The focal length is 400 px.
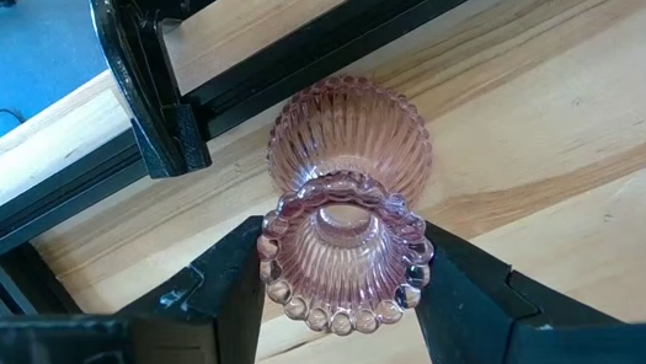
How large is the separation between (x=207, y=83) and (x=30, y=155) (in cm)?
9.9

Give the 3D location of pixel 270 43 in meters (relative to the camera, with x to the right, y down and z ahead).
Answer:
(-0.021, -0.054, 0.152)

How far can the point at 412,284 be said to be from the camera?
0.301 ft

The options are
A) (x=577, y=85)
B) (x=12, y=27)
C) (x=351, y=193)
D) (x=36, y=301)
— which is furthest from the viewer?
(x=12, y=27)

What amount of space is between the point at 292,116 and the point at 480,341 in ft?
0.341

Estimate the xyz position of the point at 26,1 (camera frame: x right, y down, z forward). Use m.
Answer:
(-0.773, -0.470, 0.975)

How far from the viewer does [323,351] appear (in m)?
0.210

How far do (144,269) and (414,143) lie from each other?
0.485ft

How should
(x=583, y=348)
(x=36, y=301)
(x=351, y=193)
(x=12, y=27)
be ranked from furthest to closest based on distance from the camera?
1. (x=12, y=27)
2. (x=36, y=301)
3. (x=351, y=193)
4. (x=583, y=348)

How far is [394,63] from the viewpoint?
16.4 centimetres

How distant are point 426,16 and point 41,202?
0.585 ft

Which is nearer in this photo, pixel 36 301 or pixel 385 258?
pixel 385 258

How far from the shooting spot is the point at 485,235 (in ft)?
0.607

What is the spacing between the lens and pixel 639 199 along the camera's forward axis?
0.577 ft

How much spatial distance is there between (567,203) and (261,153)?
136mm

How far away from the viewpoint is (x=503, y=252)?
18.7 centimetres

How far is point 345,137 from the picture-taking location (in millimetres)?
142

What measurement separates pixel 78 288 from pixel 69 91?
3.360 feet

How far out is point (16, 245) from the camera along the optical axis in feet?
0.582

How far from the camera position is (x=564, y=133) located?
0.554 ft

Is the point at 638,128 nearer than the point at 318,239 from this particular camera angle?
No

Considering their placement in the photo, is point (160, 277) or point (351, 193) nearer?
point (351, 193)

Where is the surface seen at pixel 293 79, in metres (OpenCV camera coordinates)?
(-0.011, -0.038, 0.148)
